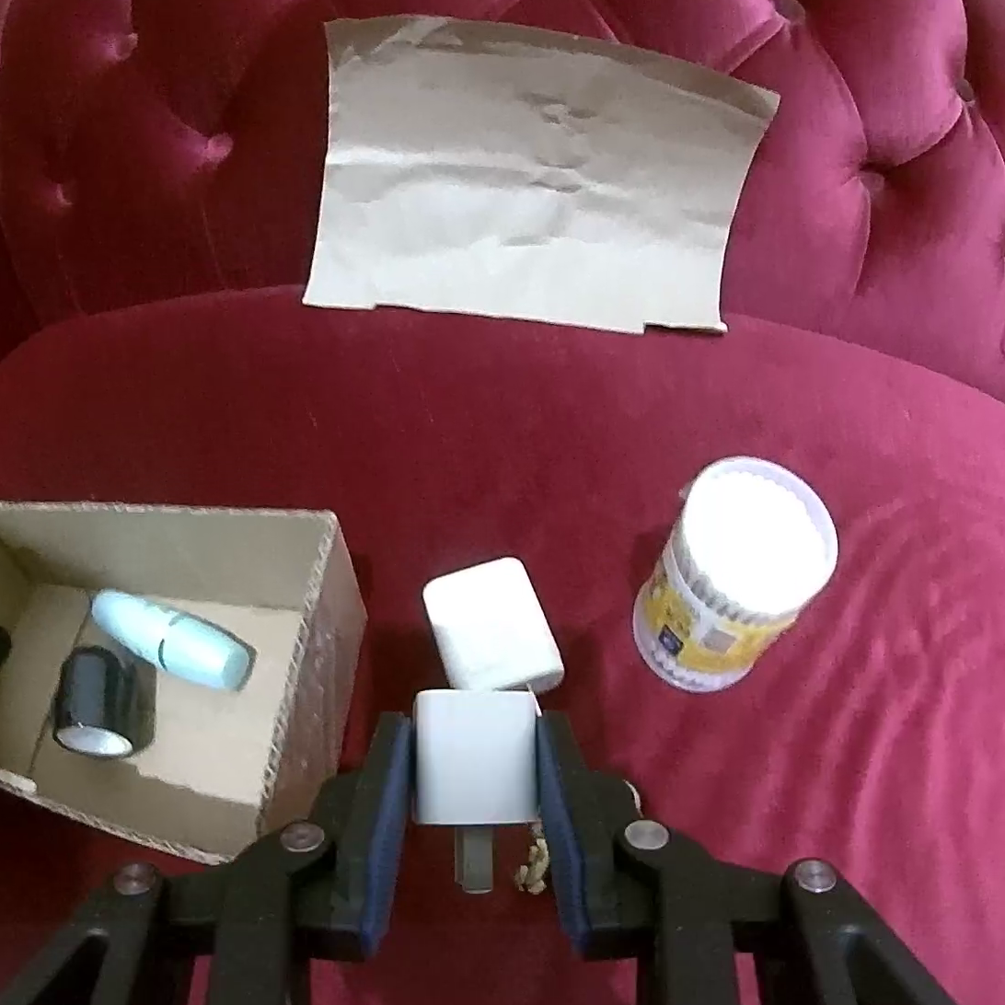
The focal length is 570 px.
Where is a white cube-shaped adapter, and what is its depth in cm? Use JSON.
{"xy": [476, 739], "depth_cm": 11.3}
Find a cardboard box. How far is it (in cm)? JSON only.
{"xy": [231, 764], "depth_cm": 20.0}
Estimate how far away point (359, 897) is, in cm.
6.8
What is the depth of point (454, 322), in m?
0.347
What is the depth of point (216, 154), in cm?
32.8
